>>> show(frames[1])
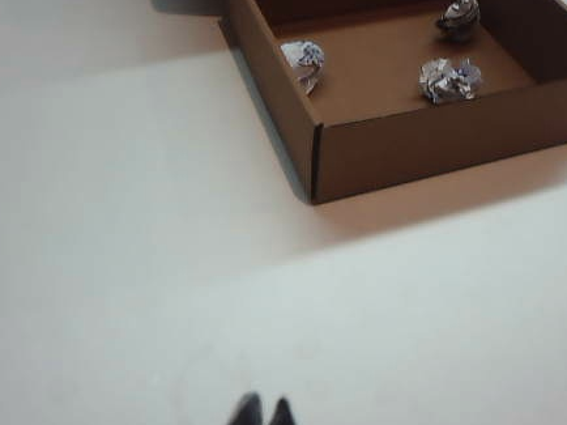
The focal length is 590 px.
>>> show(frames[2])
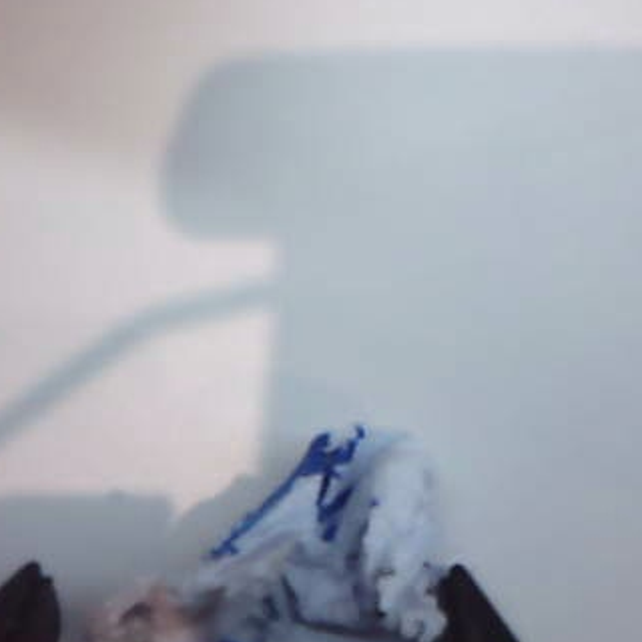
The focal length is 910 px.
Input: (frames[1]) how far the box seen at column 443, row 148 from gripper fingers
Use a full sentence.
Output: The gap from the gripper tips to the box seen at column 443, row 148 is around 27.9 cm.
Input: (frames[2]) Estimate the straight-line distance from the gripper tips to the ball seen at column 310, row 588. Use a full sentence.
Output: The gap from the gripper tips to the ball seen at column 310, row 588 is around 1.6 cm.
